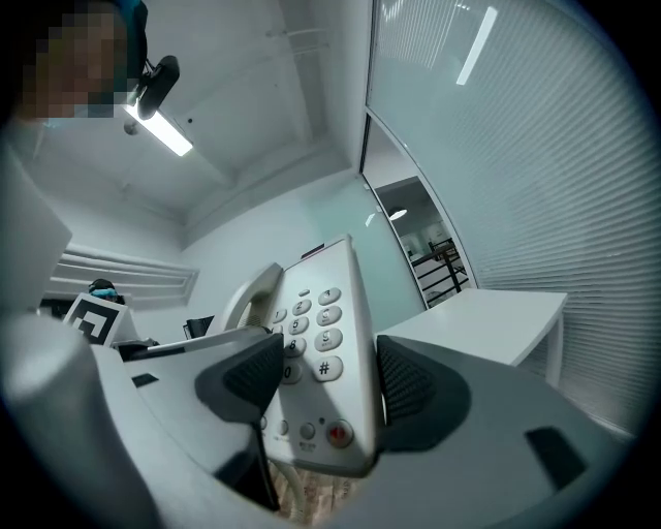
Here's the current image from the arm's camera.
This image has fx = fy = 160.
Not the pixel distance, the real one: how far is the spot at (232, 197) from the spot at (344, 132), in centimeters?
189.9 cm
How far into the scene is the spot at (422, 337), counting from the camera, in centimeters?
54.9 cm
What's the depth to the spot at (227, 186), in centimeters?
213.2 cm
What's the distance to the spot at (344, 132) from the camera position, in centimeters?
161.0 cm
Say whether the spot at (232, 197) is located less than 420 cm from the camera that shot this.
yes
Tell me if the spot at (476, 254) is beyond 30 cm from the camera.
yes
